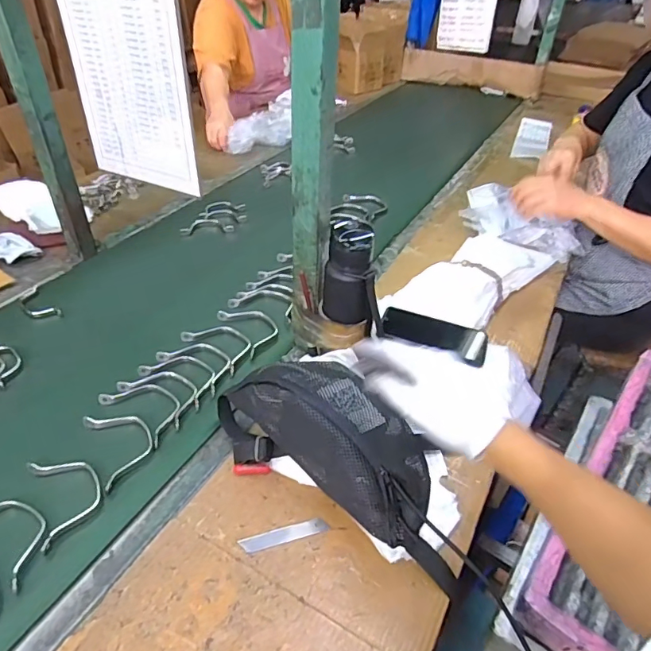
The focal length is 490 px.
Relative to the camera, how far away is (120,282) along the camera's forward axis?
92.4 centimetres

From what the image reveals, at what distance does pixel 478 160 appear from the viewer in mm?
1470

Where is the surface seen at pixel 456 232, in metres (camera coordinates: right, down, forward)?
(0.302, -0.214, 1.136)

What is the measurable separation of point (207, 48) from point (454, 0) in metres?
1.043

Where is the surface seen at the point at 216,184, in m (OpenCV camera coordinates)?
(-0.287, -0.369, 1.284)

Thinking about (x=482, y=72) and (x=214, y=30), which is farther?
(x=482, y=72)

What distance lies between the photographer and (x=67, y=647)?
46.0cm

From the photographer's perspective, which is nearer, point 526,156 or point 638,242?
point 638,242

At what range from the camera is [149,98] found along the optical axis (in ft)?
2.189

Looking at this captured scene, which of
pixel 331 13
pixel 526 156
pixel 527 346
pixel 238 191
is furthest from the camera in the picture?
pixel 526 156

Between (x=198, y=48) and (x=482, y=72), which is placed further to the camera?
(x=482, y=72)

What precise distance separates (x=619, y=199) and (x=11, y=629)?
1171 mm

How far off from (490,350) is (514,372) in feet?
0.160

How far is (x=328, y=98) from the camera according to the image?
559 mm

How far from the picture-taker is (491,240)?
1.014 metres

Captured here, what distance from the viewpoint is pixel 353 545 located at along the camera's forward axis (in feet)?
1.818

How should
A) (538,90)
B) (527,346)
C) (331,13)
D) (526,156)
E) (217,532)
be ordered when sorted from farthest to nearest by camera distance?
(538,90), (526,156), (527,346), (217,532), (331,13)

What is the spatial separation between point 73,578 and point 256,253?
26.45 inches

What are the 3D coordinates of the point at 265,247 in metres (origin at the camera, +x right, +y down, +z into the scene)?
(-0.127, -0.164, 1.032)

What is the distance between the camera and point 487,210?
105.1 centimetres

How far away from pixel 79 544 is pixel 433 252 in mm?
834

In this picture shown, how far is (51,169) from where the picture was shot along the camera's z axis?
867 millimetres

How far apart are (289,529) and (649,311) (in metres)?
0.917
